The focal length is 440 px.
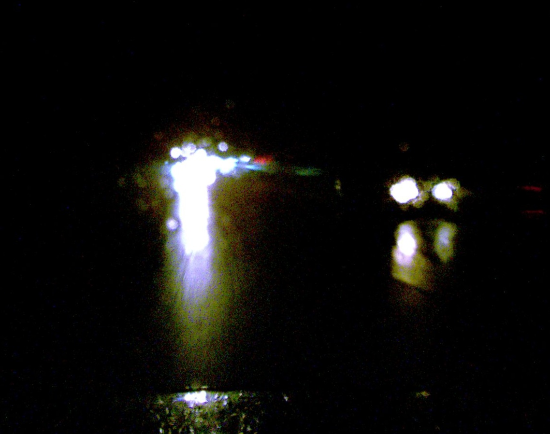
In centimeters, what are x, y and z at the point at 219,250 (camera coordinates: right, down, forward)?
(-105, 64, 839)

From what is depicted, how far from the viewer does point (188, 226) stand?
11.5m

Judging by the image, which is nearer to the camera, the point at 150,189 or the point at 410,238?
the point at 410,238

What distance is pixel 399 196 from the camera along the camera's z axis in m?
13.8

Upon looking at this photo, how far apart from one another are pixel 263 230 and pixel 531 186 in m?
12.2

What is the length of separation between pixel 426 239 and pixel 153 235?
19.7ft

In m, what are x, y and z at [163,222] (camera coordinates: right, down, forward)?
(-3.13, 0.17, 12.20)

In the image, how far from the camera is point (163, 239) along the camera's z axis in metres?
9.67

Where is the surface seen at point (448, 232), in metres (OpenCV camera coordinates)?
(4.01, 0.35, 10.57)

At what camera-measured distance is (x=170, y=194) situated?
69.5ft

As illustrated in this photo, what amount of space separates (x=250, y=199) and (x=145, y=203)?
427 cm

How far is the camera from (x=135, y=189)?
22065mm

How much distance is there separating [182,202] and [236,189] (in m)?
6.32

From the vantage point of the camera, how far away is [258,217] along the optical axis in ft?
42.0

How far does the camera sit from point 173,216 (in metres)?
13.4

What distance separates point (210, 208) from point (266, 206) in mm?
1949

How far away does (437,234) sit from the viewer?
33.3ft

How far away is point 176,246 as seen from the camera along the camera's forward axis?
29.2 ft

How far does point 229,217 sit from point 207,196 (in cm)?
687
